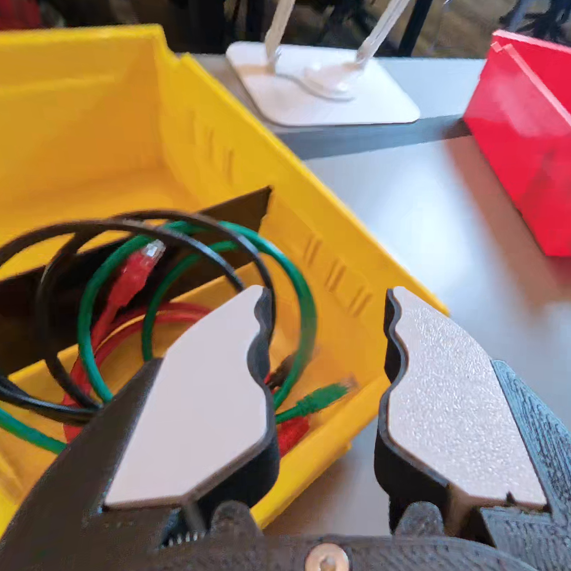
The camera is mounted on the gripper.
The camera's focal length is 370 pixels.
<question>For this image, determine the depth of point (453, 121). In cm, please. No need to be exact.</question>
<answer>52cm</answer>
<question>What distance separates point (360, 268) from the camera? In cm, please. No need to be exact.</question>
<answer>21cm</answer>
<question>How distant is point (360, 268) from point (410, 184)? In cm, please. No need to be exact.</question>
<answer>24cm</answer>
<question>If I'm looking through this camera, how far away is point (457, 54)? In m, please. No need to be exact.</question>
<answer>2.59m</answer>
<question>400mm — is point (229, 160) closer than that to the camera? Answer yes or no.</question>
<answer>yes</answer>
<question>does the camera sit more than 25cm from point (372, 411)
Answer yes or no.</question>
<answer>no</answer>
